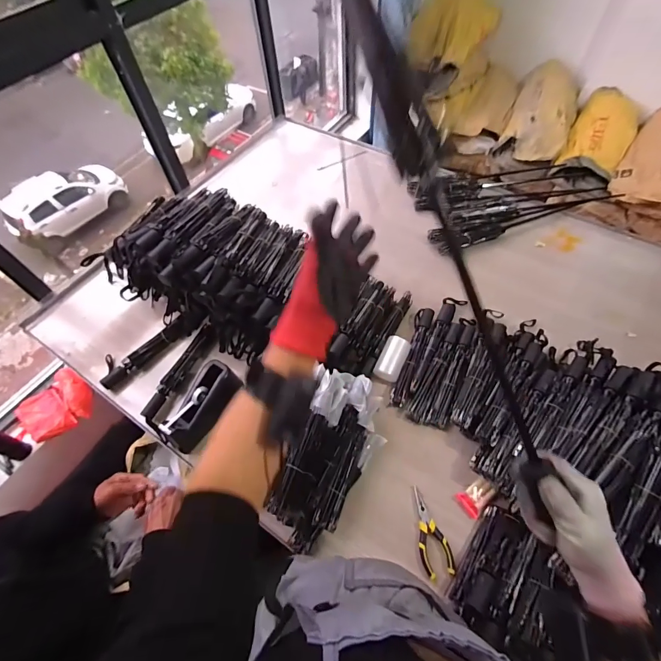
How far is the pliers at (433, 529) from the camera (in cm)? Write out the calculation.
Edges: (420, 493), (448, 575)
Physical size across the view ≈ 17.2 cm
Apparent size = √((448 − 420)² + (575 − 493)²) = 87 px
Focal length ≈ 370 px
Distance from the camera = focal length × physical size / apparent size = 370 × 17.2 / 87 = 73.1 cm
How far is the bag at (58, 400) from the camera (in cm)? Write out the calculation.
Edges: (23, 434), (84, 380)
Physical size across the view ≈ 29.1 cm
Apparent size = √((84 − 23)² + (434 − 380)²) = 81 px
Distance from the camera = focal length × physical size / apparent size = 370 × 29.1 / 81 = 132.9 cm
